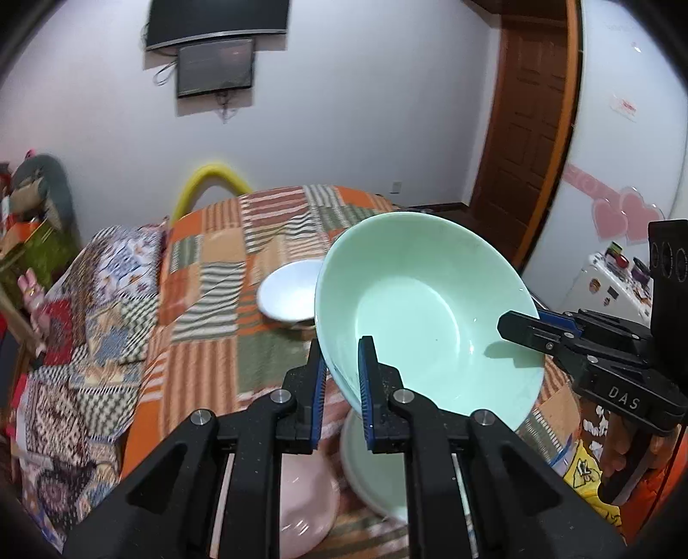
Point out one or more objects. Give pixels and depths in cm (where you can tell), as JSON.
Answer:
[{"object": "green bowl", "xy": [426, 310], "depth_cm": 17.6}, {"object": "pale dish", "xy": [366, 477], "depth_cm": 20.9}, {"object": "white bowl", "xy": [288, 297], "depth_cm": 44.4}, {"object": "patchwork blanket", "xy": [207, 267], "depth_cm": 57.4}, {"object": "pink plate", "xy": [308, 508]}]

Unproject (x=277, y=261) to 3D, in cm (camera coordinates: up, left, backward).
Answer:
(3.7, 14.7, -56.1)

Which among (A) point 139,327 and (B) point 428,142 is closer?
(A) point 139,327

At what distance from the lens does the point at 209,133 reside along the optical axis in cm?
110.4

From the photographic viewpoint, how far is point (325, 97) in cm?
126.3

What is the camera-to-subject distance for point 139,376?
0.38 metres

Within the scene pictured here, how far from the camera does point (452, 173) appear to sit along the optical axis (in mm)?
2075

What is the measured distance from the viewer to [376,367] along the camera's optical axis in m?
0.10

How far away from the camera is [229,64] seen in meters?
0.87

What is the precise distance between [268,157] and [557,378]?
61.47 inches

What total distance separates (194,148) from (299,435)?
149.7 cm

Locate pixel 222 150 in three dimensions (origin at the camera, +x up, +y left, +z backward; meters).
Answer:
(0.692, 0.663, -1.197)

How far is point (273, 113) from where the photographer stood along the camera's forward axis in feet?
3.93

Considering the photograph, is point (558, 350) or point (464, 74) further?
point (464, 74)

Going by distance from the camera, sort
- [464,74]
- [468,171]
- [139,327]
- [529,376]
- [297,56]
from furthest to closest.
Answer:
[468,171] → [464,74] → [297,56] → [139,327] → [529,376]

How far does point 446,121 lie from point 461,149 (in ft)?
1.13

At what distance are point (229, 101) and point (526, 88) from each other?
2102mm

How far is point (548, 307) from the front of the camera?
1175mm
